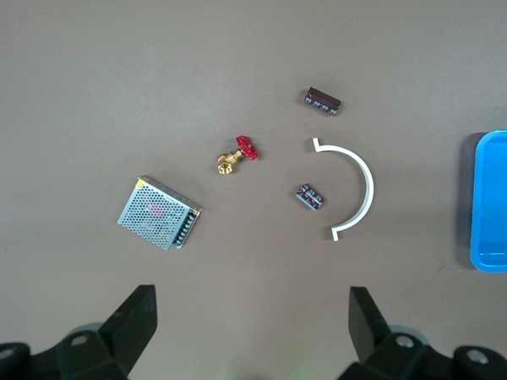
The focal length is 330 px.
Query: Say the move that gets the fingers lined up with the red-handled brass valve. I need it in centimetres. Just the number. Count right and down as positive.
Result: -3.6, -8.0
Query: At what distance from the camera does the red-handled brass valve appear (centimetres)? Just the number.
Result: 58.3
